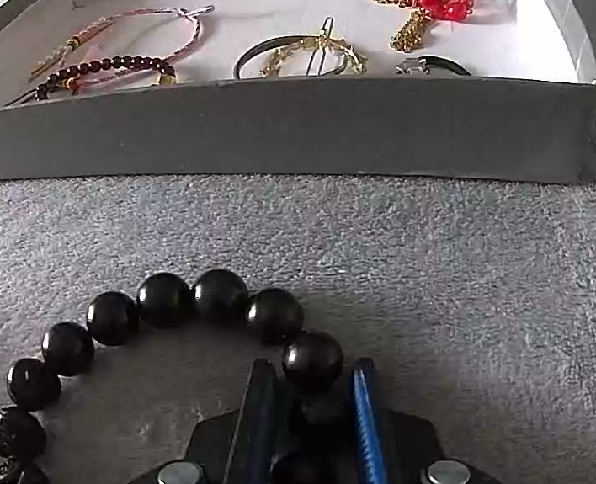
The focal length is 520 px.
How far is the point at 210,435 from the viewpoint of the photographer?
0.091m

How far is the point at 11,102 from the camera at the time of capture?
0.234m

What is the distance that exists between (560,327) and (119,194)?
143 mm

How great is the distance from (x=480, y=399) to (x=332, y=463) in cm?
3.6

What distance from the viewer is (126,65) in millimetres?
221

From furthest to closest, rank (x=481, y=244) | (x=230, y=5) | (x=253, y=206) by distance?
(x=230, y=5)
(x=253, y=206)
(x=481, y=244)

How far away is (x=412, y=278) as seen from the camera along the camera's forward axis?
13.3 cm

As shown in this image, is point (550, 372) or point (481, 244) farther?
point (481, 244)

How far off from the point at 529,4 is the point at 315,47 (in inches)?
3.87

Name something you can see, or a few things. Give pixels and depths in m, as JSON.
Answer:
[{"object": "black beads", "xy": [161, 300], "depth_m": 0.128}]

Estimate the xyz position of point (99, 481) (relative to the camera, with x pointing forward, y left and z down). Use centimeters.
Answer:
(10.6, 4.7, 5.6)

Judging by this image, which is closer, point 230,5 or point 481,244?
point 481,244

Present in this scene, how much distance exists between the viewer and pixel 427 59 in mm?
191

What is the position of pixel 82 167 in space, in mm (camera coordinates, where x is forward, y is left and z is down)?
(175, 78, -27)

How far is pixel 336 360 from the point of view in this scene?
115 mm

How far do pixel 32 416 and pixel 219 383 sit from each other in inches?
1.94

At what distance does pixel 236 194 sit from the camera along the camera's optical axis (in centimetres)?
16.2

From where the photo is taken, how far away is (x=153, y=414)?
117mm
